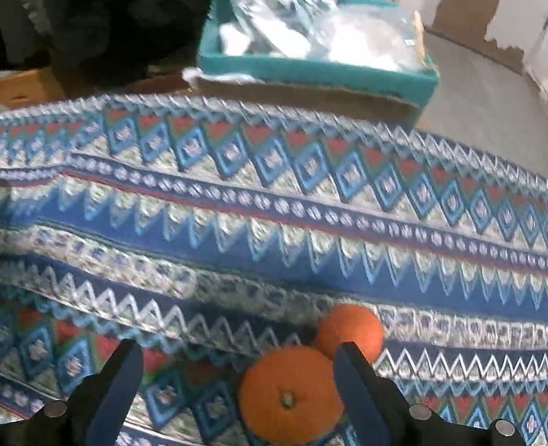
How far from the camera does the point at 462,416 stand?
0.636 ft

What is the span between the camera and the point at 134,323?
0.694 feet

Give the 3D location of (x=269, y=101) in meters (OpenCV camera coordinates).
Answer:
(-0.004, -0.183, 0.459)

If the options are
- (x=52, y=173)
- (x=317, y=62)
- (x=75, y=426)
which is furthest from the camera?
(x=317, y=62)

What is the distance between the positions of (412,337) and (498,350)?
9.4 cm

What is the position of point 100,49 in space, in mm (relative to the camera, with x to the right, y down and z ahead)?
(-304, -336, 472)

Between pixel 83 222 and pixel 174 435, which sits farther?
pixel 83 222

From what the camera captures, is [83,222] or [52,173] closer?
[83,222]

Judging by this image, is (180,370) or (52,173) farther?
(52,173)

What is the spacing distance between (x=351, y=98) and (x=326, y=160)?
22.6cm

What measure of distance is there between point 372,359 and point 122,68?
833 mm

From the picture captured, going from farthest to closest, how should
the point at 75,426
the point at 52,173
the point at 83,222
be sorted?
the point at 52,173, the point at 83,222, the point at 75,426

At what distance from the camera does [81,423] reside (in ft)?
0.190

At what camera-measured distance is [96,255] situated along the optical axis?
0.225 metres

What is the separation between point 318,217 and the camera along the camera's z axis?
10.56 inches

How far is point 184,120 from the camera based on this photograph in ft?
0.944

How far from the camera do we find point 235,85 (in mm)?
434

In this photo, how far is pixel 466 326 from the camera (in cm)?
23.2

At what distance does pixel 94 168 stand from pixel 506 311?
15.82 inches

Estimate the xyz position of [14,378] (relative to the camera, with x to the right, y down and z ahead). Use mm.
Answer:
(-191, 110, 160)

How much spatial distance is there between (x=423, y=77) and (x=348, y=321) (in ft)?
1.258

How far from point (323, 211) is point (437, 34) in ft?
5.073

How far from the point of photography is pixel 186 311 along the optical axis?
0.730ft
